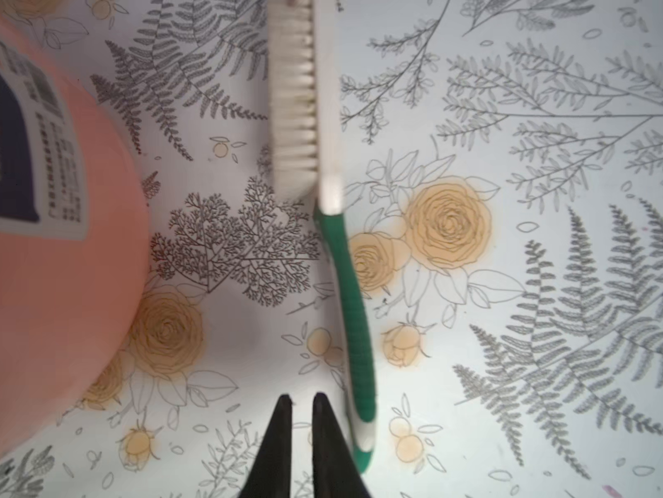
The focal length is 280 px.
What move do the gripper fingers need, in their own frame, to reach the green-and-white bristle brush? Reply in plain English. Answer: Looks like 0.3 cm right, 9.4 cm up and 9.7 cm forward.
